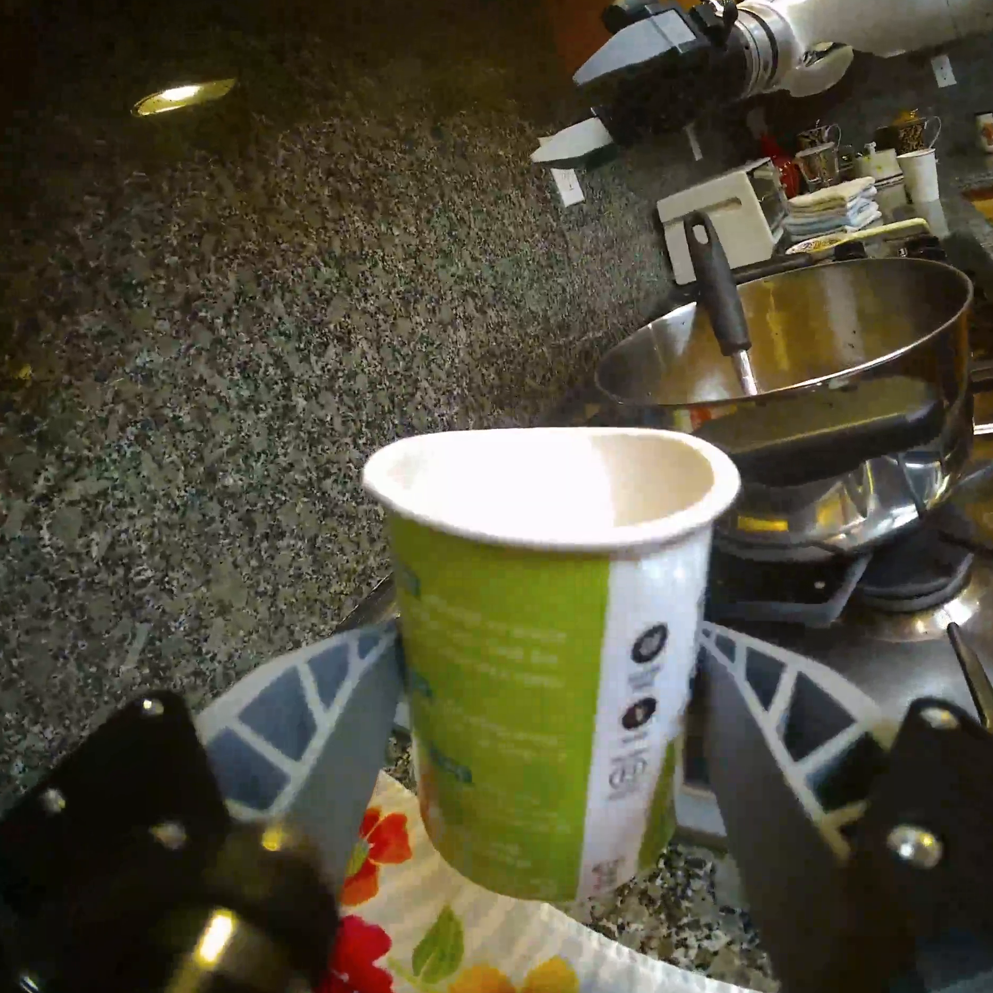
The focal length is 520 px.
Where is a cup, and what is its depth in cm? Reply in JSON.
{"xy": [530, 657], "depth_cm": 8.1}
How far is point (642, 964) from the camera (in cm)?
15.9
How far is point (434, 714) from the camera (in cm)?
9.5
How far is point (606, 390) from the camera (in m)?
0.293
